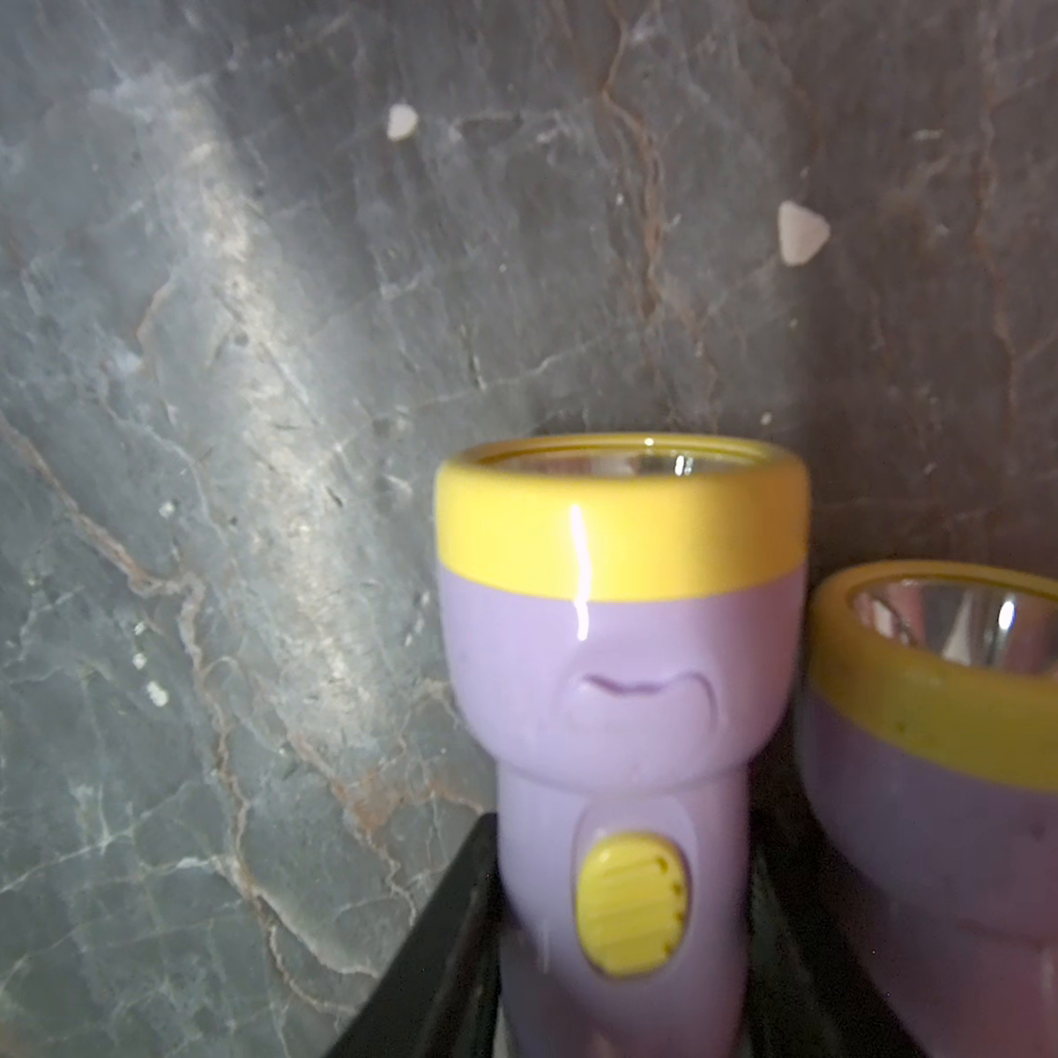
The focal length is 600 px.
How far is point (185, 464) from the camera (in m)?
0.095
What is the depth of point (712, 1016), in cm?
7.5
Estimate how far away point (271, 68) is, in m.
0.086
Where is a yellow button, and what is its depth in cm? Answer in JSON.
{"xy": [630, 890], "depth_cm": 6.8}
